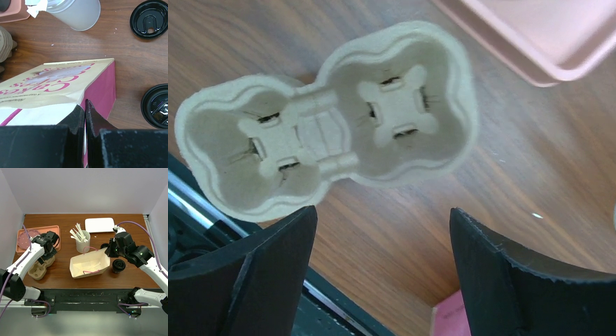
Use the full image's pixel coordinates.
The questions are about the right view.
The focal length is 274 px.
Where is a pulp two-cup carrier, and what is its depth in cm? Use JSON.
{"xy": [343, 133], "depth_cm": 19.1}
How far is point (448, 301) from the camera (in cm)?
31.7
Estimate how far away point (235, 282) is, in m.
0.07
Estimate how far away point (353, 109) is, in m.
0.21
